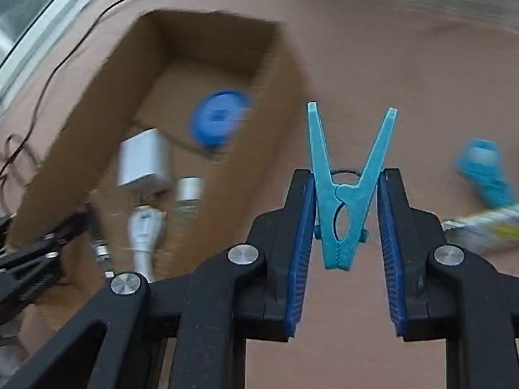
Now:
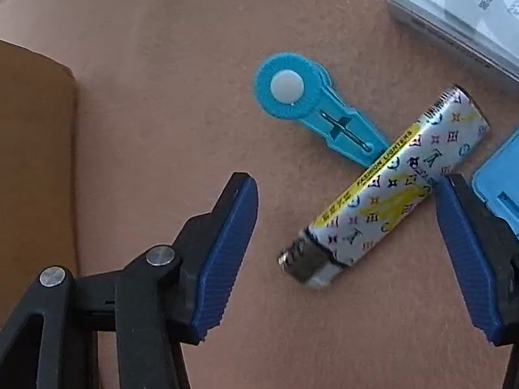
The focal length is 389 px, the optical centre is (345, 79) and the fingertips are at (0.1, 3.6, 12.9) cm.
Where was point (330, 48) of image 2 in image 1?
[499, 144]
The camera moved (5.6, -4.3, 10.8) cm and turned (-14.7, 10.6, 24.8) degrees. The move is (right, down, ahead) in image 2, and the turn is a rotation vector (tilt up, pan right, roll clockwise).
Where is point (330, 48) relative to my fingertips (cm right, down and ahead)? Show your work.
In image 1: (499, 144)
Lens distortion: too large to triangulate
Depth by eye ≈ 15.1 cm
Right of the camera = (x − centre x) × depth ÷ focal length = (330 − 345) × 15.1 ÷ 389 = -0.6 cm
Down from the camera = (y − centre y) × depth ÷ focal length = (48 − 79) × 15.1 ÷ 389 = -1.2 cm
From the fingertips = (right, down, depth) − fingertips = (-0.6, -1.2, 15.1) − (0.1, 3.6, 12.9) = (-0.7, -4.8, 2.2) cm
Would closing now pinch that exact spot? no
